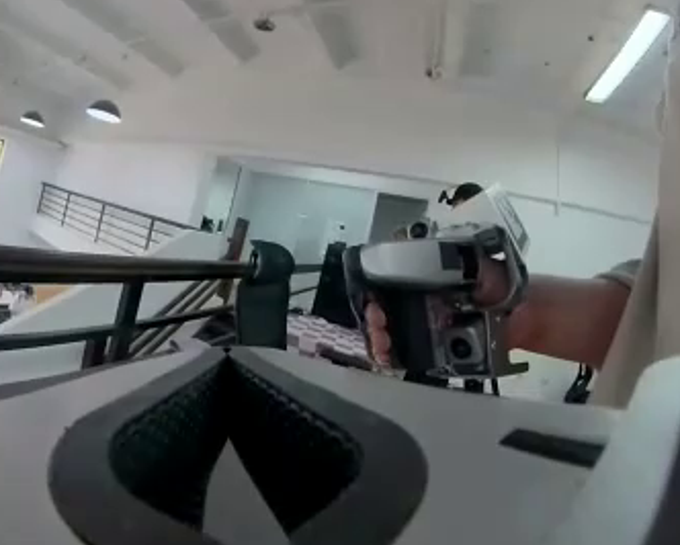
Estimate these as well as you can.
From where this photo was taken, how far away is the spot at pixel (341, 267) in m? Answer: Approximately 1.98 m.
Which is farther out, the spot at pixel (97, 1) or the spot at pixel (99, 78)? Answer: The spot at pixel (99, 78).
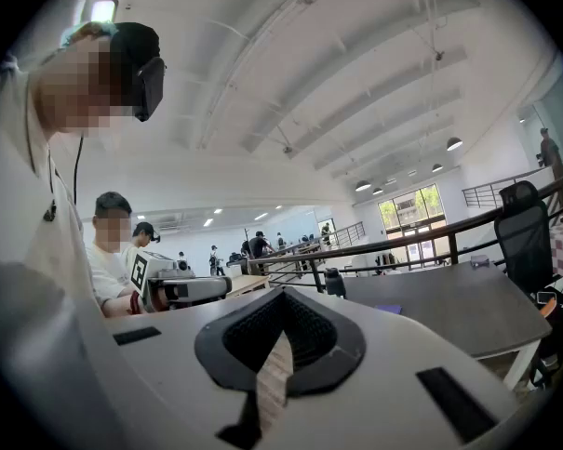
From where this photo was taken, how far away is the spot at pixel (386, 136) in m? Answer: Approximately 3.56 m.
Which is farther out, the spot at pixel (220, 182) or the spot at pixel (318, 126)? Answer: The spot at pixel (318, 126).
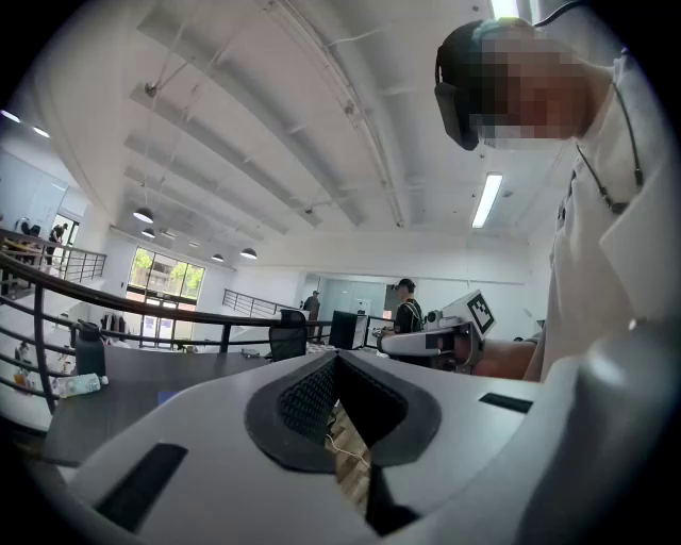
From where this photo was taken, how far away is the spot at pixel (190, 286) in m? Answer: Approximately 6.00 m.
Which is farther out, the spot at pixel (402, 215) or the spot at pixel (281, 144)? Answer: The spot at pixel (402, 215).
